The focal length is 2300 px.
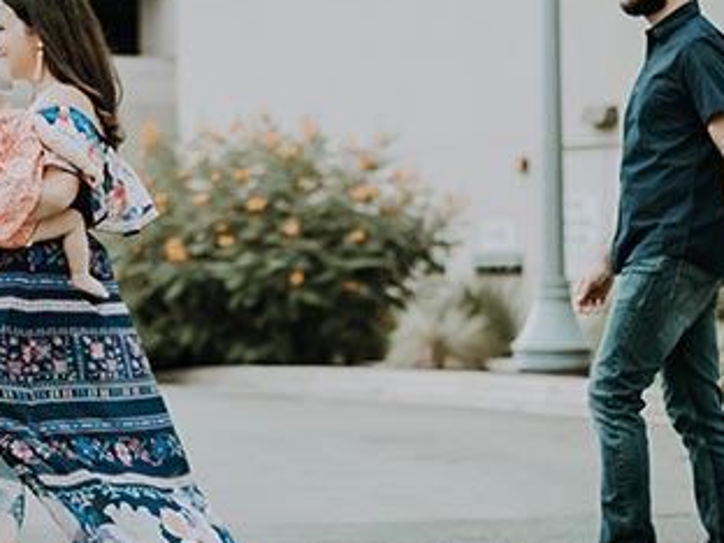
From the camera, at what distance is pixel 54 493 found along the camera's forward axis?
593 centimetres

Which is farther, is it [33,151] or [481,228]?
[481,228]

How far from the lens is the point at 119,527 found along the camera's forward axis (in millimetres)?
5888

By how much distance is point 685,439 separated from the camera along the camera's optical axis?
7.13 m

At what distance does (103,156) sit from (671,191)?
1.80m

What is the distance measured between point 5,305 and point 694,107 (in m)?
2.20

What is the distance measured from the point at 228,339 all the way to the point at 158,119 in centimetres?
954

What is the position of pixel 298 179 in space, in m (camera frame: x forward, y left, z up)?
(22.65, 0.63, 0.90)

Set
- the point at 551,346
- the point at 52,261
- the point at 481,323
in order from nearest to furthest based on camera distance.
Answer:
1. the point at 52,261
2. the point at 551,346
3. the point at 481,323

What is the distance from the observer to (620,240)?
23.1 feet

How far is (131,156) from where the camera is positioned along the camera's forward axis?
92.4 feet

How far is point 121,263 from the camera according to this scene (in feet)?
76.3

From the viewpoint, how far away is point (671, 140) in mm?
6941

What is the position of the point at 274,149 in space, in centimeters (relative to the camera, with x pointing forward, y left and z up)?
(2291, 87, 121)

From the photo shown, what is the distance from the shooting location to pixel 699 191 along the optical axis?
6.93 m

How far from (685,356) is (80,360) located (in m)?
2.06

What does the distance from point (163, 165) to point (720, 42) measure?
16.9 m

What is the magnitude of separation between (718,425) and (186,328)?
15894 millimetres

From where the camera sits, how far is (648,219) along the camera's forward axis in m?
6.97

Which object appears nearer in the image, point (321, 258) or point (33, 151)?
point (33, 151)

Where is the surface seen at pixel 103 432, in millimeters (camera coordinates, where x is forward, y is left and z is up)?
(5958, 672, -419)

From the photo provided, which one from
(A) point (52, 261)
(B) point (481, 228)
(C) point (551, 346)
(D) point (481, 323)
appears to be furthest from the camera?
(B) point (481, 228)
